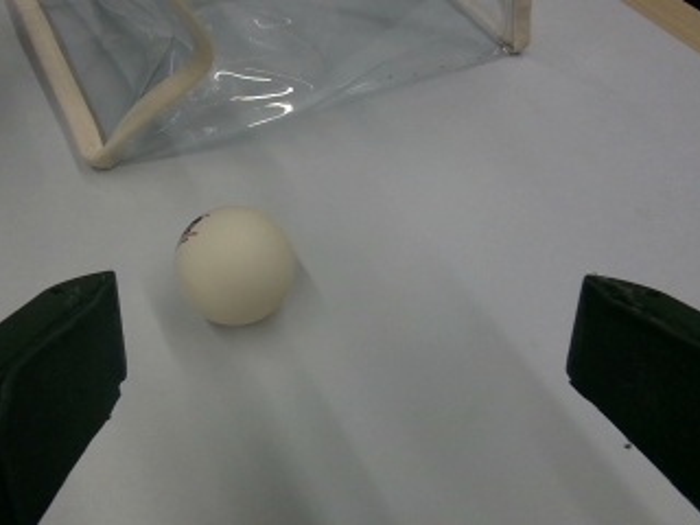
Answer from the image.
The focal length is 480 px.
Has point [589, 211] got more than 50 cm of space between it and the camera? no
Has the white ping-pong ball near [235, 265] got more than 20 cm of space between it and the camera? no
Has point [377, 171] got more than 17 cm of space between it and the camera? yes
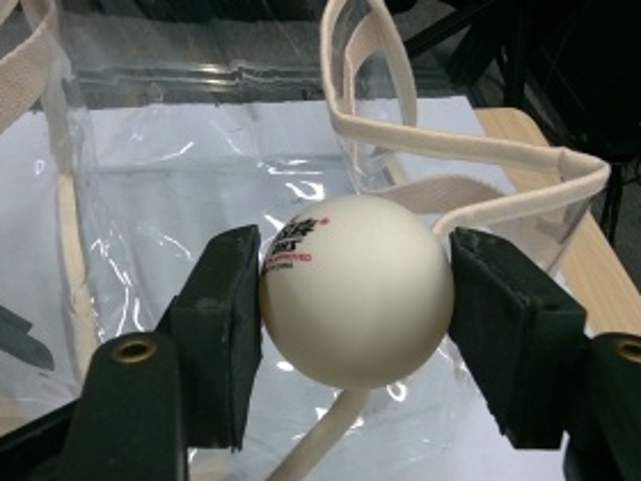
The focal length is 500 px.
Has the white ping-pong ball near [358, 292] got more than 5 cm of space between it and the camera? yes
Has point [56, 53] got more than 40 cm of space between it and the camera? no
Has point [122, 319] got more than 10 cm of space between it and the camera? yes
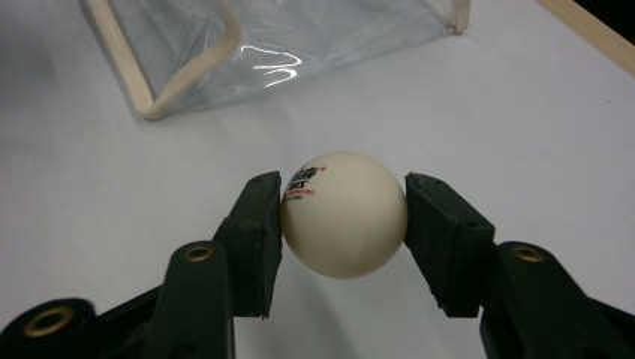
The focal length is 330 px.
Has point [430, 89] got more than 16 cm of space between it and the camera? yes
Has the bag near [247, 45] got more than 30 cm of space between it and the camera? no
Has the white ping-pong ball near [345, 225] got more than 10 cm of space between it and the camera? no
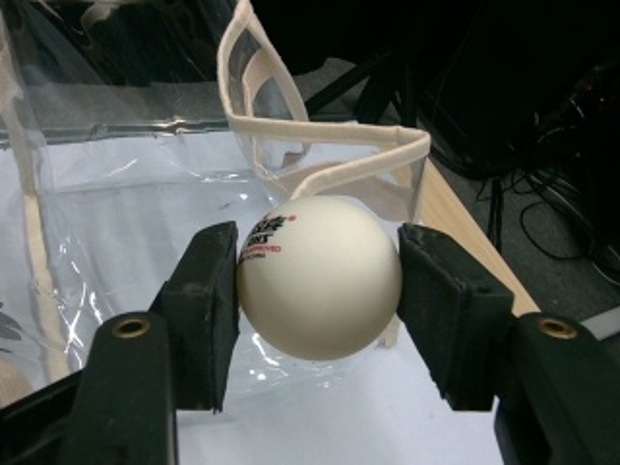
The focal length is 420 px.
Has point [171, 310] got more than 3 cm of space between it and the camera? yes
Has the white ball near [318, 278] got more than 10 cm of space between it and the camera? no
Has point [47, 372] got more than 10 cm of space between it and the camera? yes
